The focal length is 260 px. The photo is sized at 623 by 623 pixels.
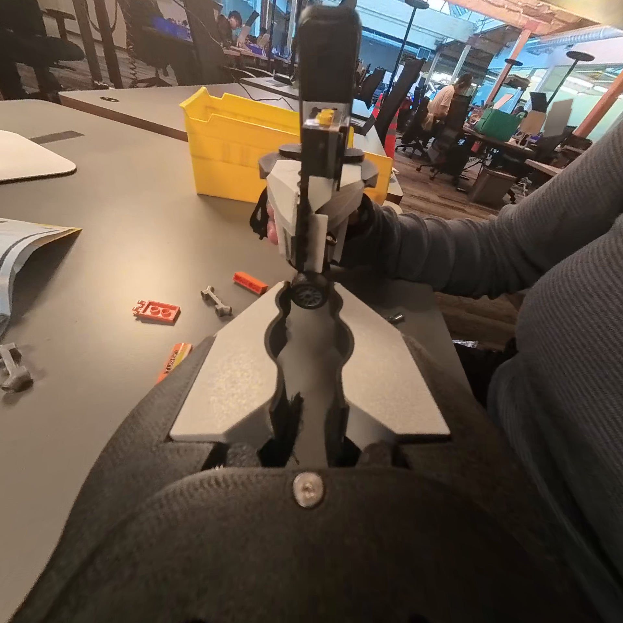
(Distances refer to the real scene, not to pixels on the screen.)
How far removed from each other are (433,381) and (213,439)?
0.204 ft

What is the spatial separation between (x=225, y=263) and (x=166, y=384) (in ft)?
0.723

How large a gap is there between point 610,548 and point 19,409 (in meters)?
0.360

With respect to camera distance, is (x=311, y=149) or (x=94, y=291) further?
(x=94, y=291)

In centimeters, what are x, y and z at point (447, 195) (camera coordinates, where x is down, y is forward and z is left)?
(-156.4, 353.5, -183.7)

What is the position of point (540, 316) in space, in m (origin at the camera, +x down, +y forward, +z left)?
(0.004, 0.229, -0.200)

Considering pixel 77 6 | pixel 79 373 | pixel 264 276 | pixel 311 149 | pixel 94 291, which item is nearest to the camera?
pixel 311 149

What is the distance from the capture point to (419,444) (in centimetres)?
6.2

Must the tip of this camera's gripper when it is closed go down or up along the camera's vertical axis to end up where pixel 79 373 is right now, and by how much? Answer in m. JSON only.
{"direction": "down", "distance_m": 0.054}

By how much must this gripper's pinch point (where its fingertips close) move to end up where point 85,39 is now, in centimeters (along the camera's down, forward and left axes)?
(-61.8, 45.7, 52.7)

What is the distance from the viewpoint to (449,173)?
167.17 inches

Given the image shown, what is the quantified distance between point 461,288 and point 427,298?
6.9cm

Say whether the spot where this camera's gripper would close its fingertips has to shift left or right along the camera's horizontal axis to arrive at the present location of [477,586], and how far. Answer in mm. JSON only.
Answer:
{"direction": "right", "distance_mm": 25}

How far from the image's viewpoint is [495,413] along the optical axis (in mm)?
305

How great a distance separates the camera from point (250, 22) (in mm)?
4128

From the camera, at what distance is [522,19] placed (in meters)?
4.519

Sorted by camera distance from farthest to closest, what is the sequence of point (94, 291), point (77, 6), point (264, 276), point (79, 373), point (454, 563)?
point (77, 6) → point (264, 276) → point (94, 291) → point (79, 373) → point (454, 563)

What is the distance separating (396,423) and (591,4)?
7139 millimetres

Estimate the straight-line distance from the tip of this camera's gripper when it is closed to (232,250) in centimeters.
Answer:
17.8

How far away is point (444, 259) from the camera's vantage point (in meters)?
0.326

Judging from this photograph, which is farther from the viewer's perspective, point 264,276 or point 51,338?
point 264,276

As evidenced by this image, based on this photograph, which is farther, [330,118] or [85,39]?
[85,39]

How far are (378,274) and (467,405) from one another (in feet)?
0.914

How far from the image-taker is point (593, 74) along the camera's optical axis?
4422 millimetres

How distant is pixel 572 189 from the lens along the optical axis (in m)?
0.268

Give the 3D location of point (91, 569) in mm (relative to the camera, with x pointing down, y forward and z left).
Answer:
(41, 41, 35)

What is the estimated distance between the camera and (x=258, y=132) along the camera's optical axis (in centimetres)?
32.7
